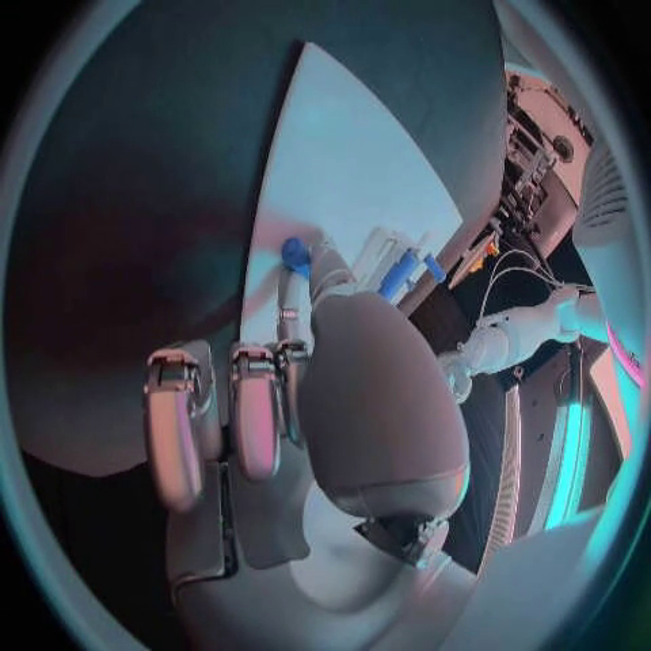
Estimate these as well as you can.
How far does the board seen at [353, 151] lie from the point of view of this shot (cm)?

about 8 centimeters

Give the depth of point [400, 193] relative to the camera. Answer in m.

about 0.13 meters

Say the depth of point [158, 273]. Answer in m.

about 0.07 meters

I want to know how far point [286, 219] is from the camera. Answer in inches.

about 4 inches

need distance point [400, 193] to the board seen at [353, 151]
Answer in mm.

about 69 millimeters

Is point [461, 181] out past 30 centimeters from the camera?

no

